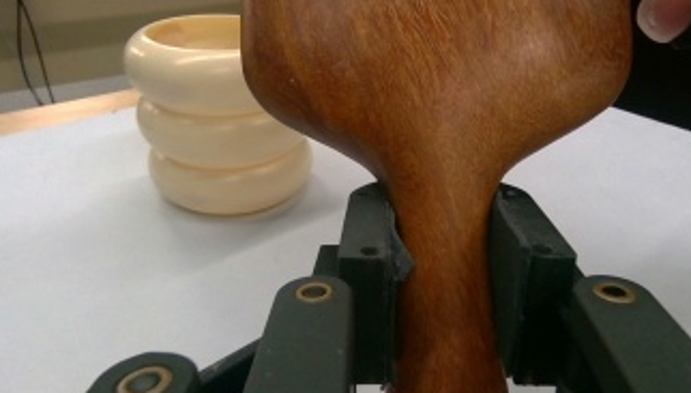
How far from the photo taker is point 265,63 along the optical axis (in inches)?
3.59

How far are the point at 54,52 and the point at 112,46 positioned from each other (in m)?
0.149

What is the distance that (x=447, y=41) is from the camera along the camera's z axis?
84 mm

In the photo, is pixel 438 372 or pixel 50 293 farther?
pixel 50 293

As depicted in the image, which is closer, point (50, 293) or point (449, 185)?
point (449, 185)

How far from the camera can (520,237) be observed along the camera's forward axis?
6.9 centimetres

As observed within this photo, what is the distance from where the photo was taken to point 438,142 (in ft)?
0.270

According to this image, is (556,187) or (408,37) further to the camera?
(556,187)

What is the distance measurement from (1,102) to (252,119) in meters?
1.473

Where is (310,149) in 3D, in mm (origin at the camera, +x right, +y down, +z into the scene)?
(-23, -32, 322)

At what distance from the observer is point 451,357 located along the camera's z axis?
7.6 centimetres

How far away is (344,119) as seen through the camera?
87 mm

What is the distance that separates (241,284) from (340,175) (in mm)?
126

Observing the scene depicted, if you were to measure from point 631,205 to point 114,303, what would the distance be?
1.098 ft

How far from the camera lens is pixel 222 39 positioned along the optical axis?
311 mm

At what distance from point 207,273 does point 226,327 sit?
42 mm

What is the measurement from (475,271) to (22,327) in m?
0.230

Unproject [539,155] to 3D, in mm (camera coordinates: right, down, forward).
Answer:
(163, -34, 379)

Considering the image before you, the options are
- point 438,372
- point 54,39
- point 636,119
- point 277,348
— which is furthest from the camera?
point 54,39

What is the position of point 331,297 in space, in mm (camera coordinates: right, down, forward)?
(-2, 14, 64)

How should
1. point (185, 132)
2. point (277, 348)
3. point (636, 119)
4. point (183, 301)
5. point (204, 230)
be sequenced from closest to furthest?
point (277, 348)
point (183, 301)
point (185, 132)
point (204, 230)
point (636, 119)

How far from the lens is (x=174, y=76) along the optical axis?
25.0 cm

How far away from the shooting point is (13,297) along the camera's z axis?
242 mm
